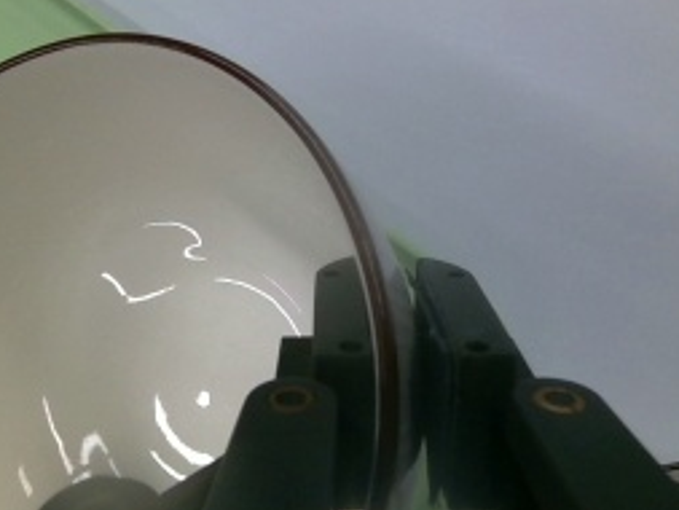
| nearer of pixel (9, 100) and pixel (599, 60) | pixel (9, 100) |
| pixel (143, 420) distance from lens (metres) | 0.15 |
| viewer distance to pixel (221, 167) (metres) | 0.12 |
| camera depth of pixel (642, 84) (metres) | 0.20 |
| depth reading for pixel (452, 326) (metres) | 0.08 |
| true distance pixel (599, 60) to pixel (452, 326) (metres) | 0.16 |
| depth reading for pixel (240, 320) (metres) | 0.15 |
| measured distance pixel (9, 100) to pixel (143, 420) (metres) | 0.08 |
